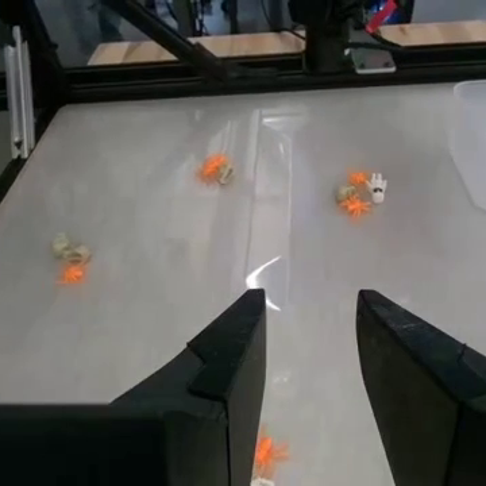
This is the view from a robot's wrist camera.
Question: Is the robot's tool lined up with the orange spider at column 355, row 207, allowing 4 cm of error?
Answer: No

Question: Camera distance of the orange spider at column 355, row 207?
Answer: 41.2 cm

